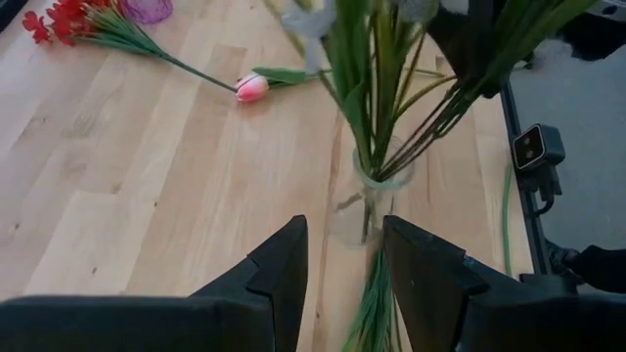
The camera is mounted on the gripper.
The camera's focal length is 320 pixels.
[request] What's the lateral misalignment of the pink tulip relative to the jaws?
[reply] left by 0.091 metres
[request] how far forward must the claw go to be level with the pink tulip
[reply] 0.322 metres
[request] In the wrist camera's image, what's the vertical gap between the pink tulip and the gripper's pointing direction?
[reply] up by 0.029 metres
